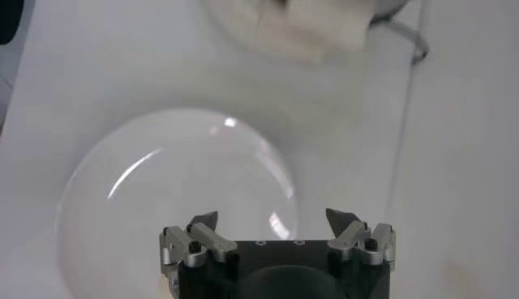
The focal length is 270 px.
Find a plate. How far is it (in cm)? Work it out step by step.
Pixel: (122, 211)
Opposite edges: (56, 253), (274, 148)
Span in pixels = √((274 - 56)² + (253 - 148)²) = 242 px
Real span ≈ 30.0 cm
Distance = focal length · real span / span in pixels = 270 · 30.0 / 242 = 33.5 cm
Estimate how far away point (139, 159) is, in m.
0.351
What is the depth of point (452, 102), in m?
0.555
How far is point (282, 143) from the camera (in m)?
0.429
